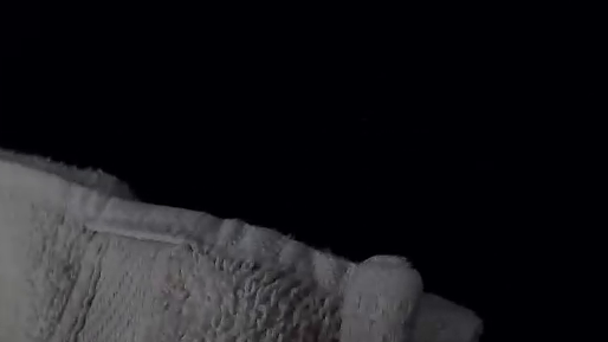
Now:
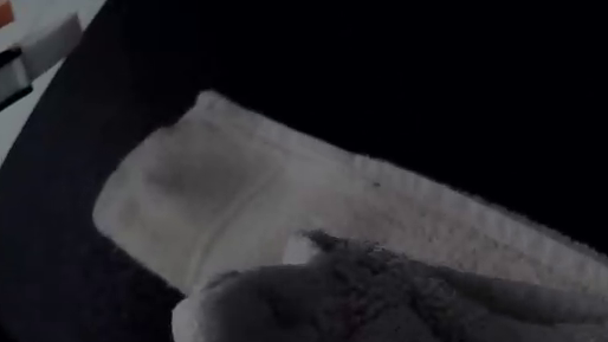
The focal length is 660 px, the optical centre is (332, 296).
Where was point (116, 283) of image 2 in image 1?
out of view
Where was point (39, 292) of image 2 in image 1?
out of view
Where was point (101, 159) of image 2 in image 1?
out of view
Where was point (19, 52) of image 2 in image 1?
out of view
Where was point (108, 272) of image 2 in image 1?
out of view
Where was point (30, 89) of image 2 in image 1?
out of view
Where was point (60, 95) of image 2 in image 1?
out of view
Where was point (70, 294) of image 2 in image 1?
out of view
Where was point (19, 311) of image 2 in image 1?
out of view
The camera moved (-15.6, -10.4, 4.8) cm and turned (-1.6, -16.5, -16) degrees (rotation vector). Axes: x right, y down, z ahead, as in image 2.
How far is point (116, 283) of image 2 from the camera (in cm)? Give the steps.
Match in image 1: out of view, so can't triangulate
Estimated depth: about 33.7 cm
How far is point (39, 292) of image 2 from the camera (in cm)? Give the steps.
Match in image 1: out of view, so can't triangulate
Estimated depth: about 38.1 cm
